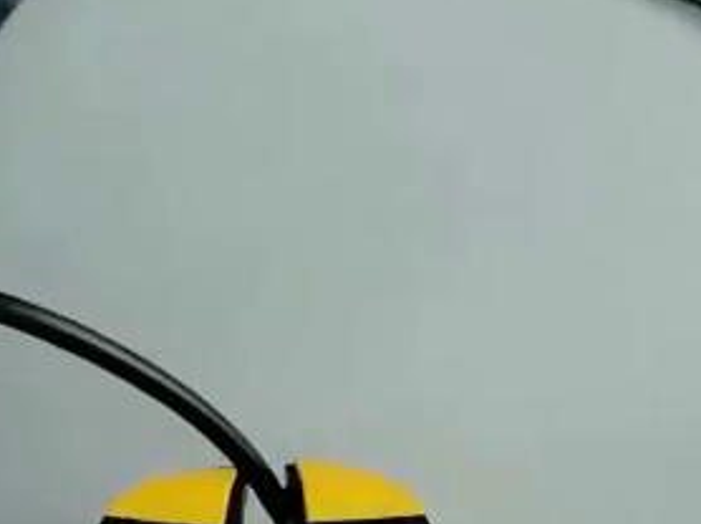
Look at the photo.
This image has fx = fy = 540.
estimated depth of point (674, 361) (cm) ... 15.2
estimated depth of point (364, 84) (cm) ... 26.9
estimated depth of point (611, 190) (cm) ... 18.8
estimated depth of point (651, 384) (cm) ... 15.2
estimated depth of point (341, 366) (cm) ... 19.9
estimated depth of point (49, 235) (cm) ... 31.7
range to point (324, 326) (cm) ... 21.0
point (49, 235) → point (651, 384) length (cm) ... 34.7
